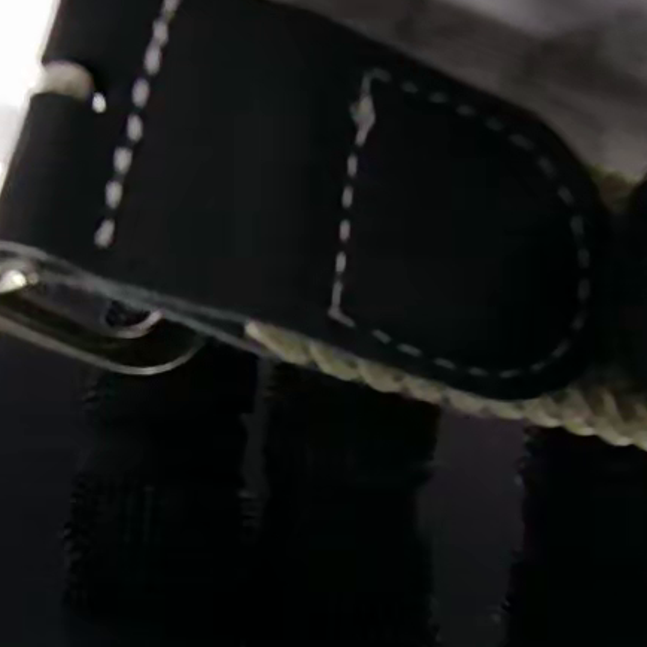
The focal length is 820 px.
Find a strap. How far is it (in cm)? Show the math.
Position in the image: (285, 184)
Edges: (49, 92), (598, 270)
Span in the image = sqrt((598 - 49)^2 + (270 - 92)^2) = 577 px
Real span ≈ 5.7 cm
Depth = focal length * real span / span in the image = 820 * 5.7 / 577 = 8.1 cm
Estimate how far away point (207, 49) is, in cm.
7.5
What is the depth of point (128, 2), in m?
0.072
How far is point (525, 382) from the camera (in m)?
0.082
